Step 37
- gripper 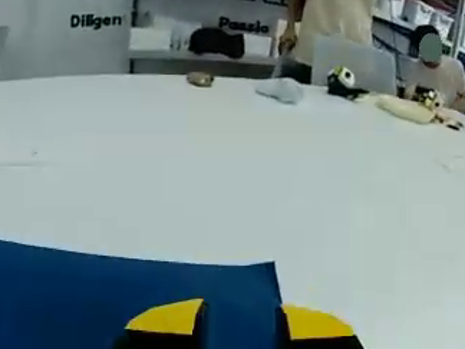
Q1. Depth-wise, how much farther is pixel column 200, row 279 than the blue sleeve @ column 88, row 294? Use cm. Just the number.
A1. 3.4

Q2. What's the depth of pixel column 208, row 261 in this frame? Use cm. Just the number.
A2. 25.1

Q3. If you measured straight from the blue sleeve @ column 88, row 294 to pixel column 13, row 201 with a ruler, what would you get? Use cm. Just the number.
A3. 17.0

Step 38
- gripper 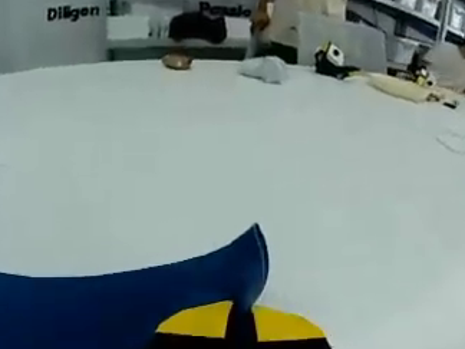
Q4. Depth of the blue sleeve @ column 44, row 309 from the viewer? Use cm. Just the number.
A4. 14.1

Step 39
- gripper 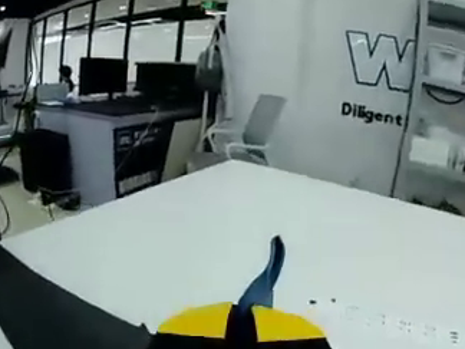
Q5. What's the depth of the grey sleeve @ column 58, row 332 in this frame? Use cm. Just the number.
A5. 27.7

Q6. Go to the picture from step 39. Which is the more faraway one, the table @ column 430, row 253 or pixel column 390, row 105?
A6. pixel column 390, row 105

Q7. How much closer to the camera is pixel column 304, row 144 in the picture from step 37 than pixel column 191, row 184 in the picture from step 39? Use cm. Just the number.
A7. 30.2

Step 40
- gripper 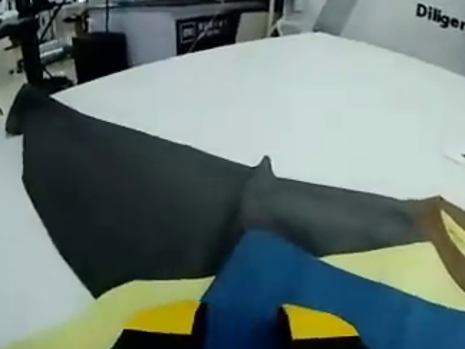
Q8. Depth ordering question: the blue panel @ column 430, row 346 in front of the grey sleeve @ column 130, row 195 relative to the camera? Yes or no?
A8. yes

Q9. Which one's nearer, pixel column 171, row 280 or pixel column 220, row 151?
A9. pixel column 171, row 280

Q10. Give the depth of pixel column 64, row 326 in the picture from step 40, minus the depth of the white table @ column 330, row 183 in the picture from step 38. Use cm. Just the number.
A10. -21.0

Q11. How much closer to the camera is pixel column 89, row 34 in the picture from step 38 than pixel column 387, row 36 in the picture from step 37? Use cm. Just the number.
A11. 62.5

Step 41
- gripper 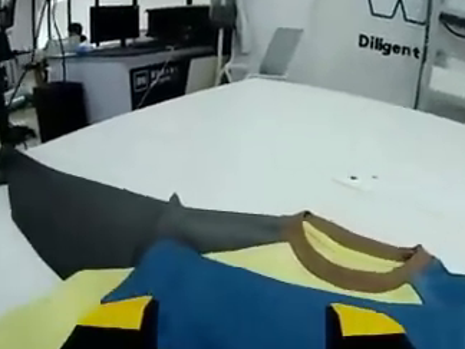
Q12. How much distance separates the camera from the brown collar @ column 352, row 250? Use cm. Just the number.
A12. 24.8

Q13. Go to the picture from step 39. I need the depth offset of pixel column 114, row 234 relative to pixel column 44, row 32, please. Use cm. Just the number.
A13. -443.6

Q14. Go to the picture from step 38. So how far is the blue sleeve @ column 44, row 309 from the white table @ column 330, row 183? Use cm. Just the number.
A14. 29.0

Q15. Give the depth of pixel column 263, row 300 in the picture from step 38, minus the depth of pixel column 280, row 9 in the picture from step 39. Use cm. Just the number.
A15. -200.5

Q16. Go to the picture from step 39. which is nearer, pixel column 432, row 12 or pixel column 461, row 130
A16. pixel column 432, row 12

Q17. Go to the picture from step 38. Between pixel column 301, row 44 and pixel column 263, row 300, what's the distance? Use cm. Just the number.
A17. 100.3

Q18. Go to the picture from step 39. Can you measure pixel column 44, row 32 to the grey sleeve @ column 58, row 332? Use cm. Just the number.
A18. 677.7

